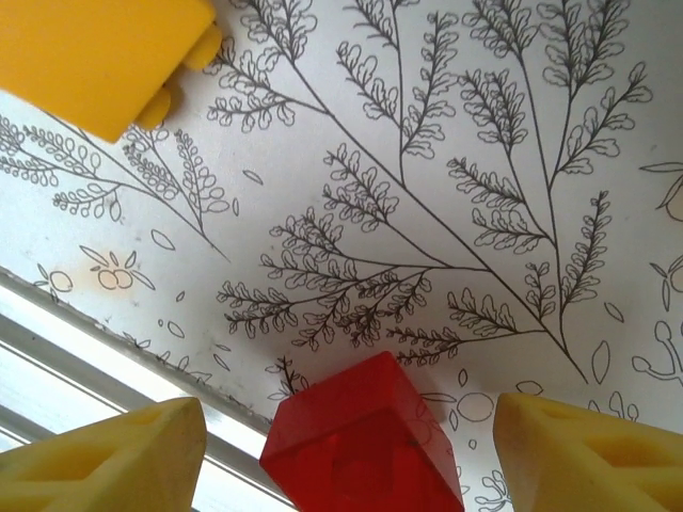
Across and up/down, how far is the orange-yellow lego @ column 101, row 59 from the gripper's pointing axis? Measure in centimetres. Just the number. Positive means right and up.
[-4.1, 7.2]
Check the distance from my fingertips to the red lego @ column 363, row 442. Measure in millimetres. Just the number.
10
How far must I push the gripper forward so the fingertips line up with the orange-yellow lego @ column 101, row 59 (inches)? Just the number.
0.2
